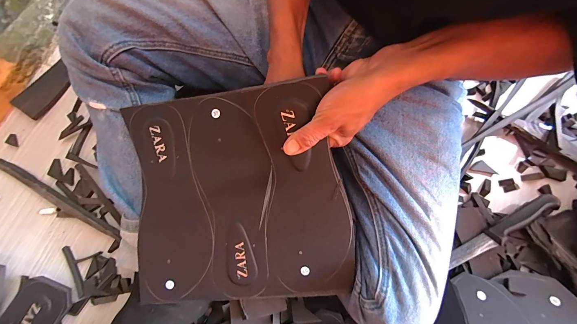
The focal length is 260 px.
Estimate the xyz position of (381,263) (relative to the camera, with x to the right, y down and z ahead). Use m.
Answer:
(0.104, 0.114, 0.296)

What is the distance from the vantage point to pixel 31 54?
0.50 metres

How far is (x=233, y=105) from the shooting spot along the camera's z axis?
307mm

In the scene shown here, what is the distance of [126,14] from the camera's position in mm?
323

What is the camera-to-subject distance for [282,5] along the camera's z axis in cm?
29.3

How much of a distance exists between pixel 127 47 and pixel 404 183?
379mm

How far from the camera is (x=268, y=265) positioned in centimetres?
32.6

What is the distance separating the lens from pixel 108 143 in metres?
0.35

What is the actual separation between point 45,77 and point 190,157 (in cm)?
41.3

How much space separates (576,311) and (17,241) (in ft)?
2.70

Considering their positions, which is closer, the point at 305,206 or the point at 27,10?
the point at 305,206

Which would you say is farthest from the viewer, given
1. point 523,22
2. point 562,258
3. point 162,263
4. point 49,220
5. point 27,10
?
point 27,10

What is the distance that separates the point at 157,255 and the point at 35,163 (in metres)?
0.33

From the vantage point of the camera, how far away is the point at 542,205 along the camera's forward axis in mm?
398

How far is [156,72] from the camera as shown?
357mm

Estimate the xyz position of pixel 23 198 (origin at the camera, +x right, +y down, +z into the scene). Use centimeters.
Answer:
(-45.8, 6.4, 45.1)

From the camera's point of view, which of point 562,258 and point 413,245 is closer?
point 413,245

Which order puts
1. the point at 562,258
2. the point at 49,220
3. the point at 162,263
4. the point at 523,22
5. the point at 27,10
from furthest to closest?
the point at 27,10 → the point at 49,220 → the point at 562,258 → the point at 162,263 → the point at 523,22

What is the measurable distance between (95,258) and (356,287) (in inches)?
15.66

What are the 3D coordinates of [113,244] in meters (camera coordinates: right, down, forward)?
(-0.281, 0.133, 0.422)

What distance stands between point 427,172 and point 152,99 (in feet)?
1.24

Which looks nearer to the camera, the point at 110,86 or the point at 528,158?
the point at 110,86

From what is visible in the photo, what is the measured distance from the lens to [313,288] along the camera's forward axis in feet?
1.05
